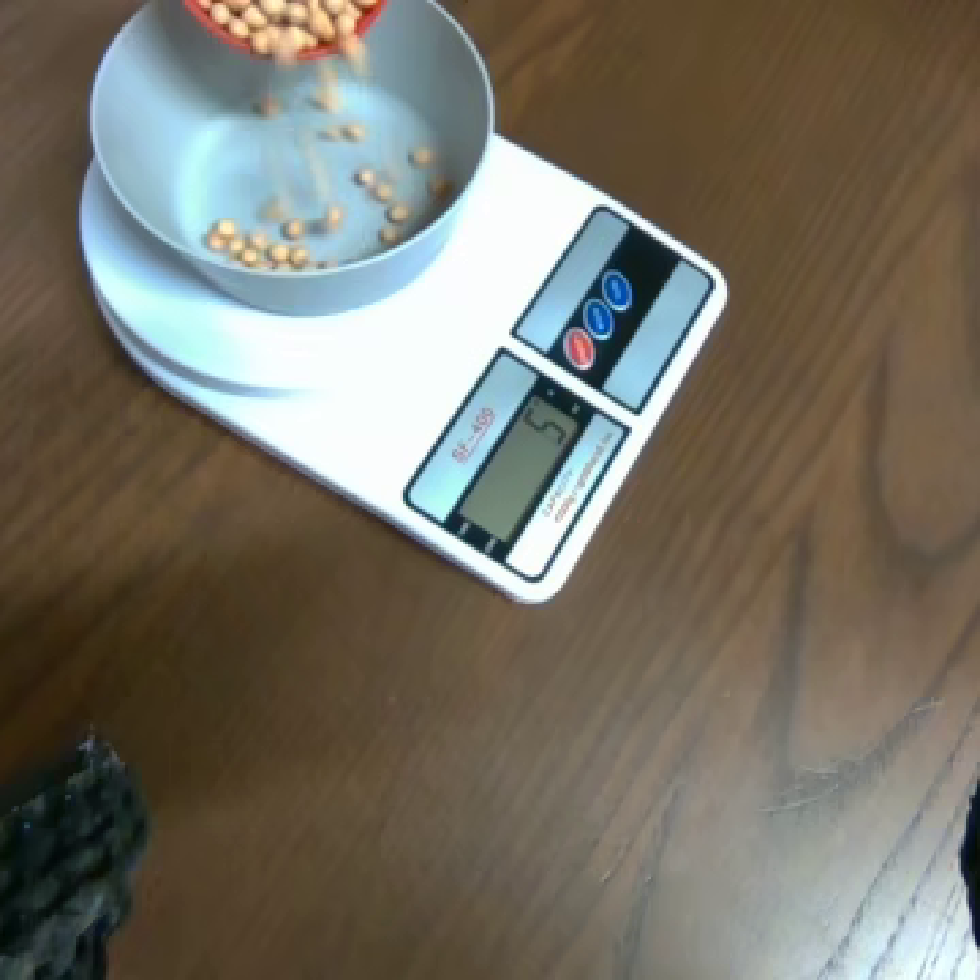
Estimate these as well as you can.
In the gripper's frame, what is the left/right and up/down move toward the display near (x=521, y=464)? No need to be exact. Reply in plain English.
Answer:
Go 14 mm left and 56 mm down.
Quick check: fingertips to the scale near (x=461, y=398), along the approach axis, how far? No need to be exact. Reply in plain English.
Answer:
223 mm.
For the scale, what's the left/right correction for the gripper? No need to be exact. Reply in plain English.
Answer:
It comes to 35 mm left.
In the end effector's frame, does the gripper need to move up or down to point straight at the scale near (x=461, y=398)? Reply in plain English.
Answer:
The gripper should go down.
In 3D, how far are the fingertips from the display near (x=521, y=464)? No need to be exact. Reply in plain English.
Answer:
That's about 219 mm.
